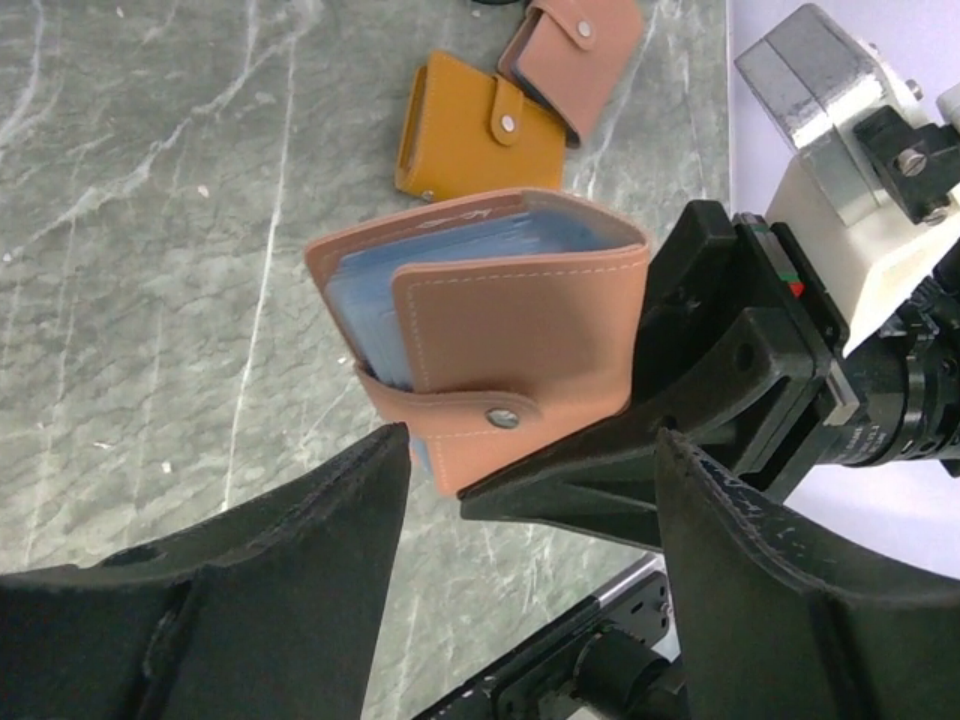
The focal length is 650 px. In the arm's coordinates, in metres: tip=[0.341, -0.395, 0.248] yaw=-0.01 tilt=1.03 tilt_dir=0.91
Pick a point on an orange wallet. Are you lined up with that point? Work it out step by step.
Orange wallet: at (518, 323)
Going straight down, the gripper lands at: (207, 349)
Error right in the image: about 0.008 m
Error up in the image: about 0.025 m
Image right, in the arm's axes = (cos(yaw), sin(yaw)) = (cos(-0.01), sin(-0.01)) = (1.000, -0.010)
Image up, in the arm's axes = (-sin(yaw), cos(yaw)) = (0.010, 1.000)
Move = error right * image right + error up * image up = 0.008 * (1.000, -0.010) + 0.025 * (0.010, 1.000) = (0.008, 0.025) m
New position = tip + move = (0.341, -0.395) + (0.008, 0.025) = (0.349, -0.370) m
Length of the move = sqrt(0.008^2 + 0.025^2) = 0.026 m
Lined up (within 0.02 m)? 0.026 >= 0.02, so no
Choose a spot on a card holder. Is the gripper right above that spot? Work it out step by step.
Card holder: at (482, 138)
Going straight down, the gripper lands at: (207, 349)
Error right in the image: about 0.145 m
Error up in the image: about 0.113 m
Image right, in the arm's axes = (cos(yaw), sin(yaw)) = (cos(-0.01), sin(-0.01)) = (1.000, -0.010)
Image up, in the arm's axes = (-sin(yaw), cos(yaw)) = (0.010, 1.000)
Move = error right * image right + error up * image up = 0.145 * (1.000, -0.010) + 0.113 * (0.010, 1.000) = (0.146, 0.112) m
New position = tip + move = (0.341, -0.395) + (0.146, 0.112) = (0.487, -0.283) m
Length of the move = sqrt(0.146^2 + 0.112^2) = 0.184 m
Lined up (within 0.02 m)? 0.184 >= 0.02, so no
